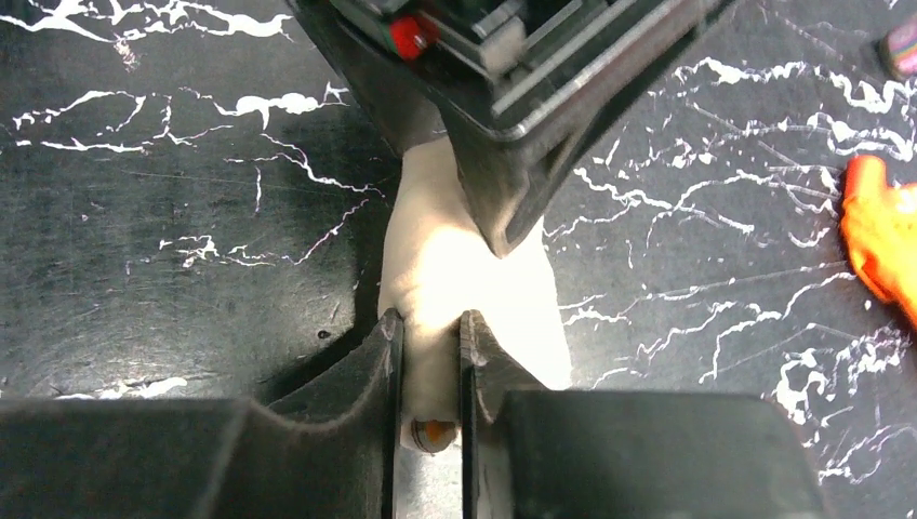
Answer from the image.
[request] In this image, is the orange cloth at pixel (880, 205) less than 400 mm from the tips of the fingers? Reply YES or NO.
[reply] YES.
